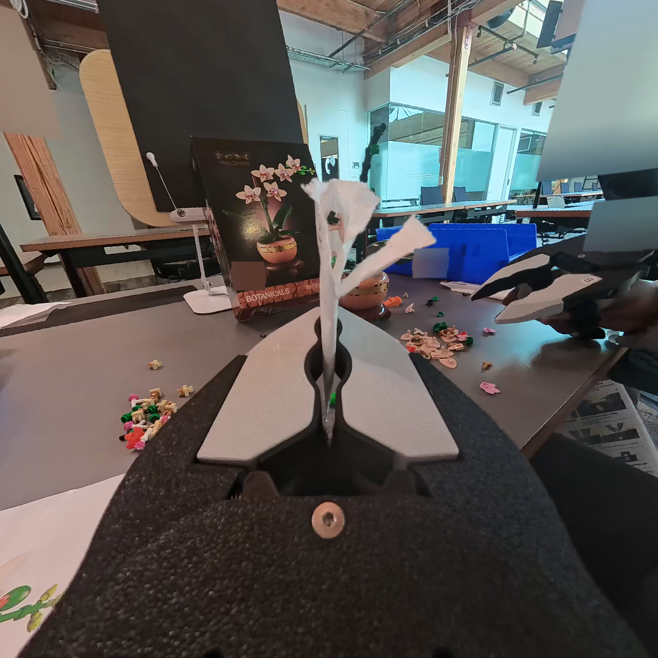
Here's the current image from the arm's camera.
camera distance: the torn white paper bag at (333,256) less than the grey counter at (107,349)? Yes
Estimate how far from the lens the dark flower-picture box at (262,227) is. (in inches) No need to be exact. 16 in
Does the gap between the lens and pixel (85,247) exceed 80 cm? Yes
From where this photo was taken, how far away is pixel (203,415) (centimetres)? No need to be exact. 7 cm
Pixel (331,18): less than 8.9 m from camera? Yes
